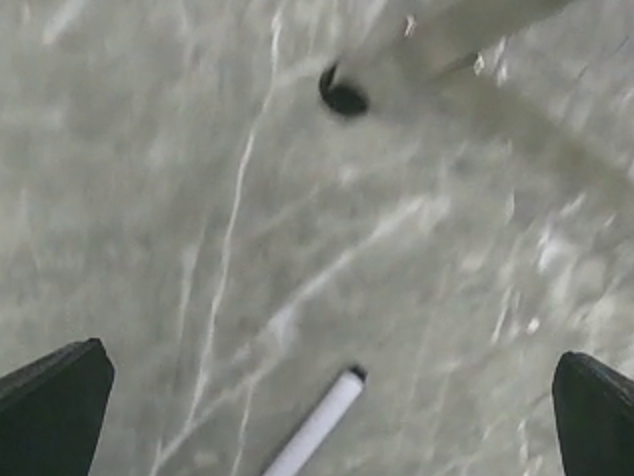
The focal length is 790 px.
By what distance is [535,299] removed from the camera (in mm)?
350

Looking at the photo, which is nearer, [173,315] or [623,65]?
[173,315]

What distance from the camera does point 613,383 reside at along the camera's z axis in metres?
0.118

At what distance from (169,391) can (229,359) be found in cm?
2.5

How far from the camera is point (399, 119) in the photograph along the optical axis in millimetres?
328

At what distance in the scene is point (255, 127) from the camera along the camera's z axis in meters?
0.302

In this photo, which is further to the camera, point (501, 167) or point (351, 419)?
point (501, 167)

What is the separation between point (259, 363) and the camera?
11.57 inches

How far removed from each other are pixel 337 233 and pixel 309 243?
1.3 centimetres

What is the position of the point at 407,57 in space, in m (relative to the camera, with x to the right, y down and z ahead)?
(0.031, -0.061, 0.268)

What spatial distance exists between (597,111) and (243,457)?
23.3 centimetres

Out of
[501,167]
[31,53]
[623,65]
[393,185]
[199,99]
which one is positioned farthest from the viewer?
[623,65]

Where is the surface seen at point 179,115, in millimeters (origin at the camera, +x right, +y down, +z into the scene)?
(-50, -44, 290)

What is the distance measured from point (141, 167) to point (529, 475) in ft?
0.697

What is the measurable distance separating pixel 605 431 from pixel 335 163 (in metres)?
0.211

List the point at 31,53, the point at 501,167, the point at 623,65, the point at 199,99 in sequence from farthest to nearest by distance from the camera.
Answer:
the point at 623,65 > the point at 501,167 > the point at 199,99 > the point at 31,53

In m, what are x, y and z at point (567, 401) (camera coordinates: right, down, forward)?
(0.045, 0.030, 0.138)

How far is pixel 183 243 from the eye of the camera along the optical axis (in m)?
0.286

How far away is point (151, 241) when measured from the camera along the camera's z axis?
0.924 ft

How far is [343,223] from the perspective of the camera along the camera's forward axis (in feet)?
1.029

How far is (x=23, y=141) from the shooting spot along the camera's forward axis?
0.267m
